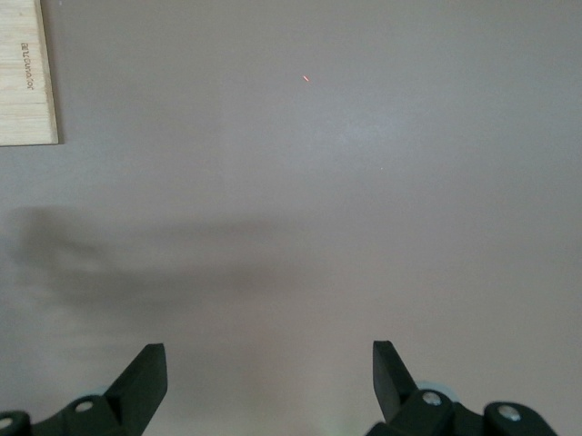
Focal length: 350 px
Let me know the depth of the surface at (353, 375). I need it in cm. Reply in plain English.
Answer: The camera is separated from the surface at (353, 375) by 64.4 cm.
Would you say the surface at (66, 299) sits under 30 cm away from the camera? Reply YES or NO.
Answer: NO
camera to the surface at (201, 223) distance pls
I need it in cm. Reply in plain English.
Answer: Seen from the camera, the surface at (201, 223) lies at a depth of 60.3 cm.
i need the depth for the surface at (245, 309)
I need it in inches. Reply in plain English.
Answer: From the viewpoint of this photo, the surface at (245, 309) is 24.6 in away.
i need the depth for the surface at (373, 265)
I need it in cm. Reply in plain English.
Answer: The surface at (373, 265) is at a depth of 61.3 cm.
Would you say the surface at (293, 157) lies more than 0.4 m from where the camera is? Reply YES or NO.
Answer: YES
